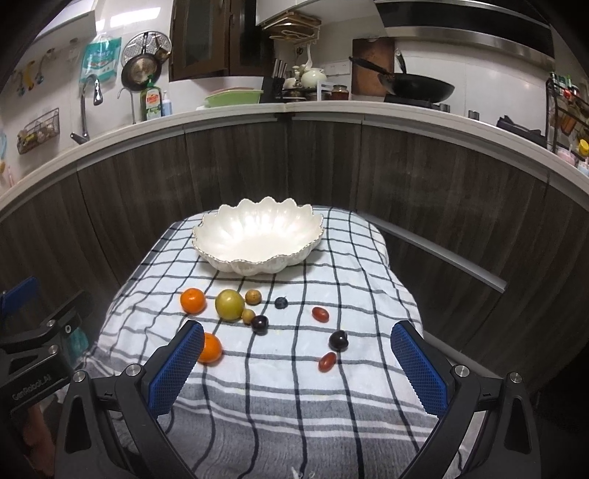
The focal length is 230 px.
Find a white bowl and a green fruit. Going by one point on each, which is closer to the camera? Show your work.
White bowl: at (250, 238), depth ~ 54.1 cm
Green fruit: at (230, 305), depth ~ 32.6 cm
Depths: 32.6 < 54.1
Closer: green fruit
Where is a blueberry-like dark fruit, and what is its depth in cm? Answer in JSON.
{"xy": [338, 340], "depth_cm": 28.8}
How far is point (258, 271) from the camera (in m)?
0.395
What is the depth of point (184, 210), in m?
0.748
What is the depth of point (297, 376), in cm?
26.0
